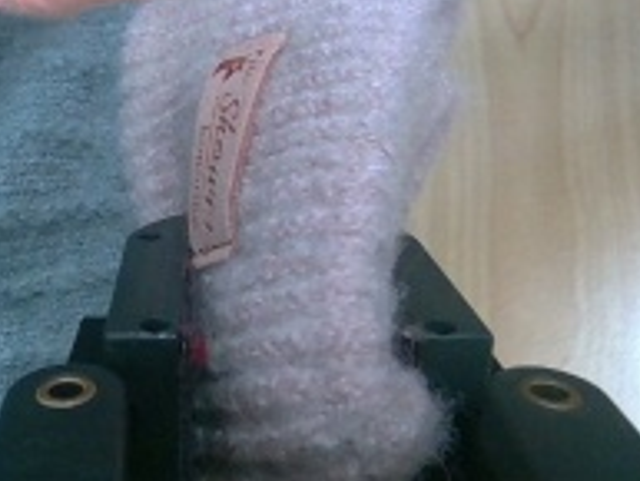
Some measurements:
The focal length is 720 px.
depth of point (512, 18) approximately 26.1 centimeters
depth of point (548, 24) approximately 25.7 centimeters
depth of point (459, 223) approximately 23.0 centimeters
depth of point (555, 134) approximately 23.8 centimeters
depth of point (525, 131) approximately 24.1 centimeters
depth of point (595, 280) approximately 21.6 centimeters
